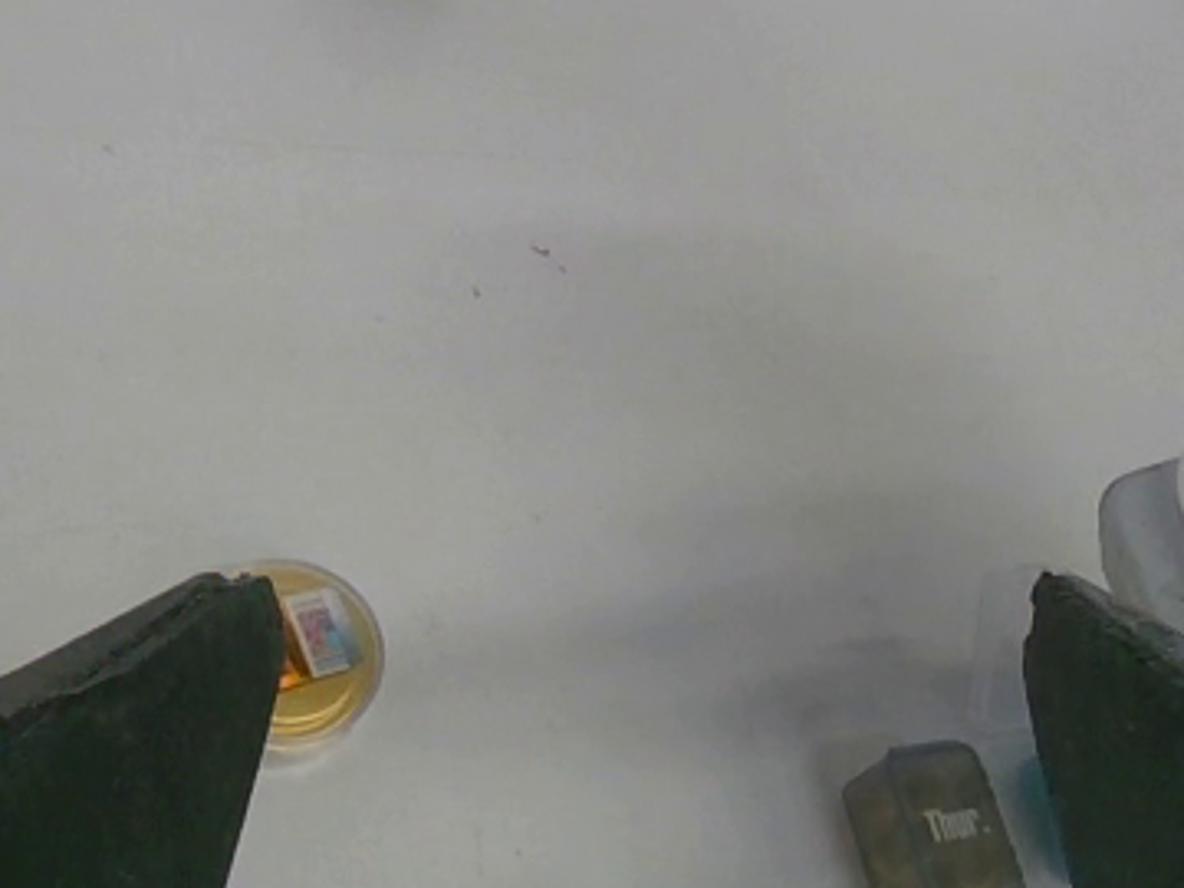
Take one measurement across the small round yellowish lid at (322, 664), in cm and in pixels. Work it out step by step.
True size ≈ 3.5 cm
Edges: (310, 568), (332, 738)
Size in the image = √((332 - 310)² + (738 - 568)²) = 171 px
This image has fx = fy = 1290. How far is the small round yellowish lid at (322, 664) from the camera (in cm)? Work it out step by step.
Depth = focal length × true size / size in the image = 1290 × 3.5 / 171 = 26.4 cm
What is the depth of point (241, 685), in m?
0.140
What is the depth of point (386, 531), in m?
0.290
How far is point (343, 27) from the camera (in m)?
0.373
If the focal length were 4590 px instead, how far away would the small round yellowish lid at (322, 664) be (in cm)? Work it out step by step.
Depth = focal length × true size / size in the image = 4590 × 3.5 / 171 = 93.9 cm
